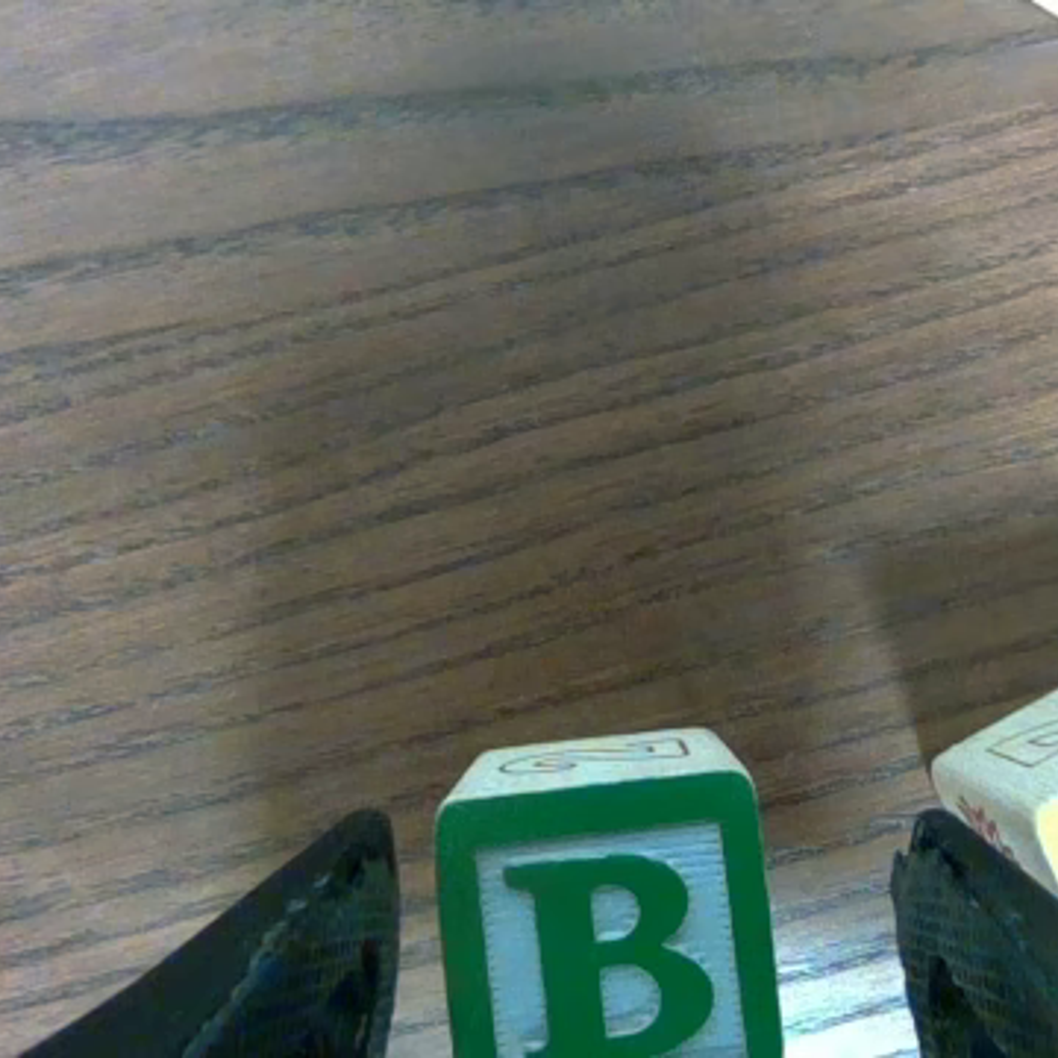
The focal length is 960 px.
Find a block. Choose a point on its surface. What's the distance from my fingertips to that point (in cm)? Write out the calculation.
Where the fingertips would meet: pixel (632, 868), depth ≈ 9.5 cm
Block: pixel (606, 906), depth ≈ 8.6 cm
Forward = object depth - fingertip depth = 8.6 - 9.5 = -0.9 cm
Right of the fingertips ≈ -0.2 cm
Down from the fingertips ≈ 0.0 cm
Straight-line distance = √(forward² + right² + down²) = √((-0.9)² + (-0.2)² + 0.0²) = 0.9 cm
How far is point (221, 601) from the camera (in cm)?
11.7
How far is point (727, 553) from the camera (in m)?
0.120
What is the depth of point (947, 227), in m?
0.125
